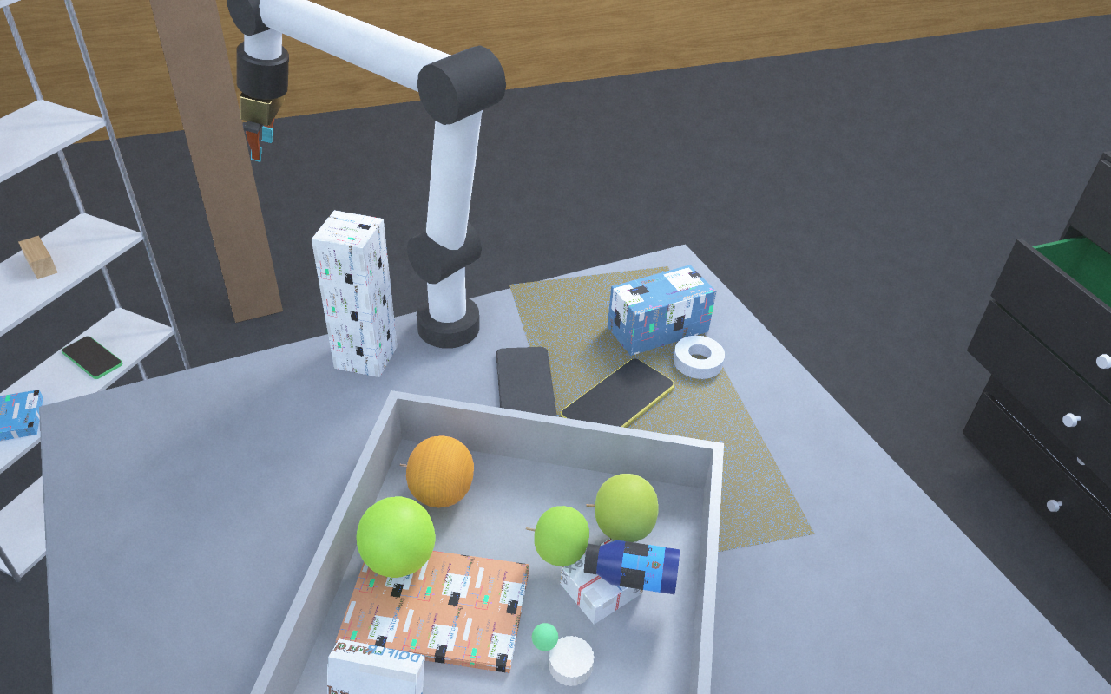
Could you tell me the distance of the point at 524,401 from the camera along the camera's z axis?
1156 mm

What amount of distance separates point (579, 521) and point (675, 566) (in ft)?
0.357

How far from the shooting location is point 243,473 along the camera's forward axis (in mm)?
1060

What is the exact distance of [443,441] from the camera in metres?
1.000

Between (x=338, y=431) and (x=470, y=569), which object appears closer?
(x=470, y=569)

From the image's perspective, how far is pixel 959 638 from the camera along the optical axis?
0.930 metres

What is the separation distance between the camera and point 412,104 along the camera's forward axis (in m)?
3.559

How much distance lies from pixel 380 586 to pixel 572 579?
0.665 feet

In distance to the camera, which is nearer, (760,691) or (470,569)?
(760,691)

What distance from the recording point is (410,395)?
1.063 m

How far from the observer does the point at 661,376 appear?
3.938 feet

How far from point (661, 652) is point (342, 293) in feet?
1.869

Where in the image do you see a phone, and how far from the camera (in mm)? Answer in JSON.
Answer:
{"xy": [621, 396], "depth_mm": 1170}

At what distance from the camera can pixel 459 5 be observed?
3394 millimetres

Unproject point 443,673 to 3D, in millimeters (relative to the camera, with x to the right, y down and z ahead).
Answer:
(-110, 324, 877)

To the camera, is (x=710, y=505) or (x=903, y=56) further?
(x=903, y=56)

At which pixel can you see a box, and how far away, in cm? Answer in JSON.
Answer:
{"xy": [660, 309], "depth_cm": 120.7}

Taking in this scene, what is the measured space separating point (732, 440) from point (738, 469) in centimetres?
4.9

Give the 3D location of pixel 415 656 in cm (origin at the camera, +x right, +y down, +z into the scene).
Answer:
(-12.9, 28.5, 81.5)
